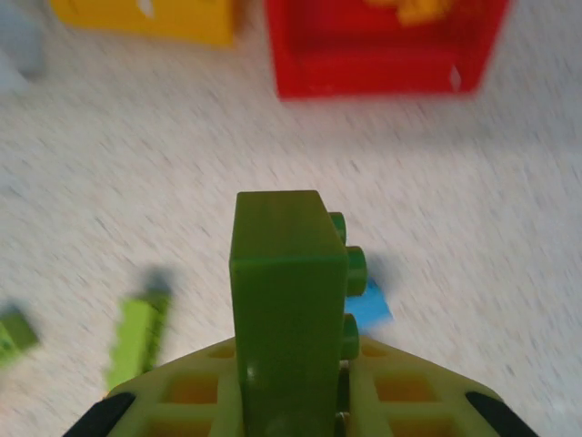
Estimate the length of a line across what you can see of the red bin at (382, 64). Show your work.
Real size ≈ 11.8 cm
Edges: (271, 50), (492, 50)
Size in the image = 492 - 271 = 221 px
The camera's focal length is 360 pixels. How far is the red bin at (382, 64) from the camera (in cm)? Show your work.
Distance from the camera = focal length × real size / size in the image = 360 × 11.8 / 221 = 19.2 cm
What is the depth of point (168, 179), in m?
0.256
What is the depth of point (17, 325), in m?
0.259
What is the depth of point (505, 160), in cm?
23.4
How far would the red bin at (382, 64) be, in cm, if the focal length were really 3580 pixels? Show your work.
Distance from the camera = focal length × real size / size in the image = 3580 × 11.8 / 221 = 191.1 cm
